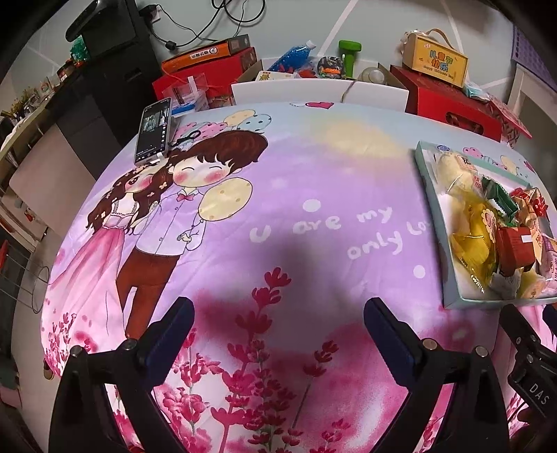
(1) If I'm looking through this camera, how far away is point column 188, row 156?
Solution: About 29.9 cm.
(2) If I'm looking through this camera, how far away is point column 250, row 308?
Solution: About 17.5 cm.
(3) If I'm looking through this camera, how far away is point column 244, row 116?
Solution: About 34.6 cm.
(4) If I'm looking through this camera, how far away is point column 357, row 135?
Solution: About 28.7 cm.
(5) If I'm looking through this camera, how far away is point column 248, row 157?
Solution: About 27.9 cm.
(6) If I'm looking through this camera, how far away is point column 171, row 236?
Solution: About 22.6 cm.
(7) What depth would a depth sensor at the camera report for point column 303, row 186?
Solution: About 23.9 cm.
